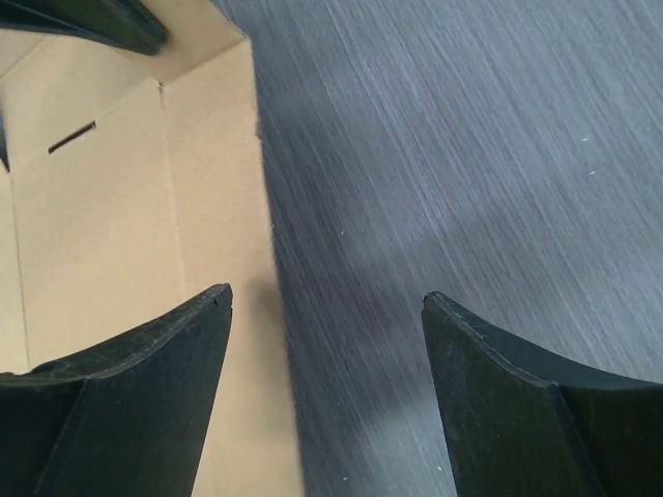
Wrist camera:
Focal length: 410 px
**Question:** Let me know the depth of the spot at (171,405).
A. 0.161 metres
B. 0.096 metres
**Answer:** B

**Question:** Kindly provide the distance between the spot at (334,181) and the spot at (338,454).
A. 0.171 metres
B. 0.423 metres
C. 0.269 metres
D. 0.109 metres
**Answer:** A

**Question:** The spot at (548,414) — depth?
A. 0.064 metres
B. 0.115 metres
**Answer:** A

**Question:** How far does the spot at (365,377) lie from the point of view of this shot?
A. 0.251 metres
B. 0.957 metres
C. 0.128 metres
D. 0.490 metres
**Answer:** A

